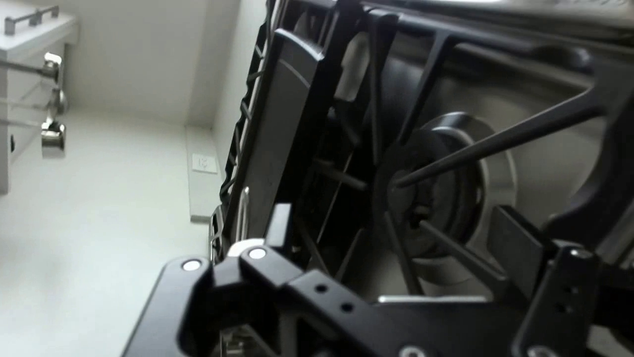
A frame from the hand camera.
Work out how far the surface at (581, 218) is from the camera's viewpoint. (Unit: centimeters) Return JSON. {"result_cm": 17.4}
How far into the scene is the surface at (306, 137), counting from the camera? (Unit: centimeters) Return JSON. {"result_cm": 41.8}
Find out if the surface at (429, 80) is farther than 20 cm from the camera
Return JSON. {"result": true}
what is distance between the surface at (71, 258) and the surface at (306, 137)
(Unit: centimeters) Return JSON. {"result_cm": 61.6}
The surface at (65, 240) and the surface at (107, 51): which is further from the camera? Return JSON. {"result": "surface at (107, 51)"}
